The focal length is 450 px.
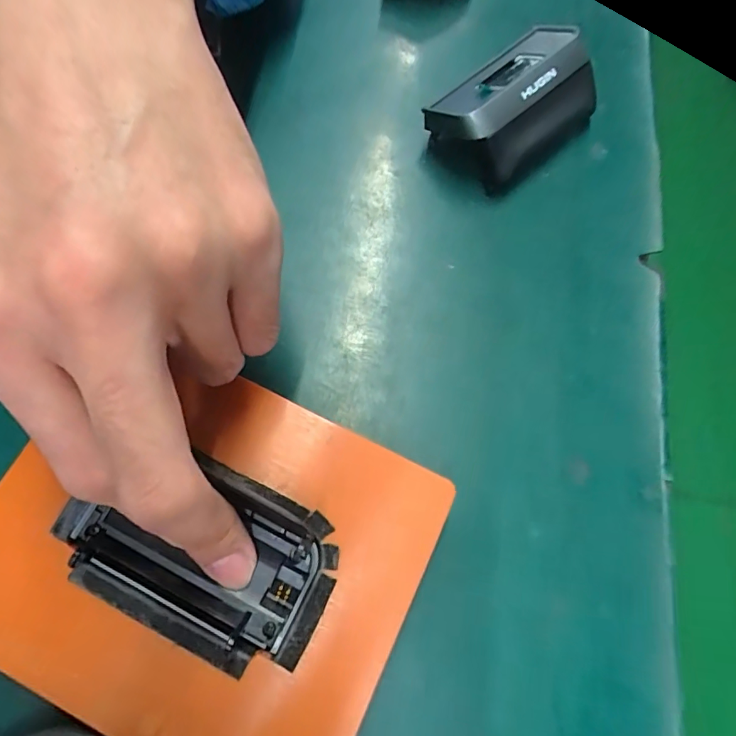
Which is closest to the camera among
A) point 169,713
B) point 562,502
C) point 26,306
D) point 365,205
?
point 26,306

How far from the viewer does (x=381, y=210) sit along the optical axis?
0.673ft

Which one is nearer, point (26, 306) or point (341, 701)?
point (26, 306)

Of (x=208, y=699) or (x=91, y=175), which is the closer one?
(x=91, y=175)

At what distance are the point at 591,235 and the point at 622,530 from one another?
0.405ft

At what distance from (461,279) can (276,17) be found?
17.3cm

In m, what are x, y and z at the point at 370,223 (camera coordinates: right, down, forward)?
(0.001, -0.065, 0.203)

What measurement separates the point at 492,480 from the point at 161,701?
127mm

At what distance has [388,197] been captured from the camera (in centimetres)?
20.6

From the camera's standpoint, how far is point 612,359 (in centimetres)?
18.2

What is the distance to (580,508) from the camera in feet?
0.548

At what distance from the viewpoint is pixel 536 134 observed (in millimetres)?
208

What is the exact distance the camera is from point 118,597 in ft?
0.459

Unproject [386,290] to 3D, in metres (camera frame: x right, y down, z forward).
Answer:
(0.008, -0.033, 0.193)

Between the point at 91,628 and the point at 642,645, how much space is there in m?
0.181

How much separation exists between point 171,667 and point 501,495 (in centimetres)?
12.2

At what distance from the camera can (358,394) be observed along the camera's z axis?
0.587 ft

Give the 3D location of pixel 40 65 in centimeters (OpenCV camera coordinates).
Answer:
(-7.2, -6.6, 9.9)

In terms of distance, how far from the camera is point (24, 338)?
0.096 m

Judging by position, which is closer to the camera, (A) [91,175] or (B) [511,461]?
(A) [91,175]

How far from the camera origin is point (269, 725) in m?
0.132

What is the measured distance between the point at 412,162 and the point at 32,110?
0.156 metres

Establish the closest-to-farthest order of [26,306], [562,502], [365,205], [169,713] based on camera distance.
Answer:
[26,306], [169,713], [562,502], [365,205]
